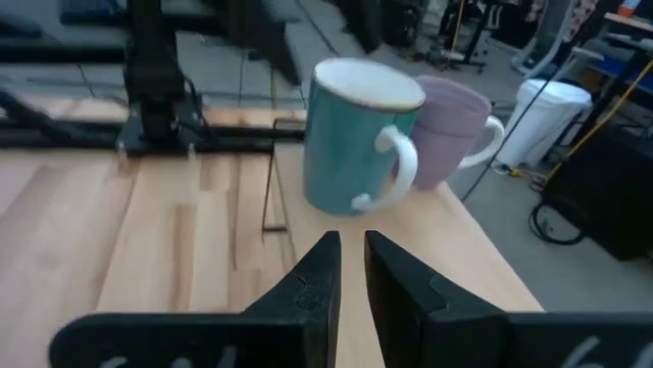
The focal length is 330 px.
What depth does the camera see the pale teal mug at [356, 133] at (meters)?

Depth: 0.252 meters.

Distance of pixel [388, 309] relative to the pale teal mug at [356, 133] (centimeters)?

It comes to 18.5 centimeters.

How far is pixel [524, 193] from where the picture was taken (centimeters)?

Pixel [524, 193] sits about 224.5 centimeters away.

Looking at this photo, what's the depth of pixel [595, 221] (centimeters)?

Pixel [595, 221] sits about 189.9 centimeters away.

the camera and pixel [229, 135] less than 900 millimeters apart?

Yep

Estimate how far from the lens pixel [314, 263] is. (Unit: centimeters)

I'd estimate 8.0 centimeters.

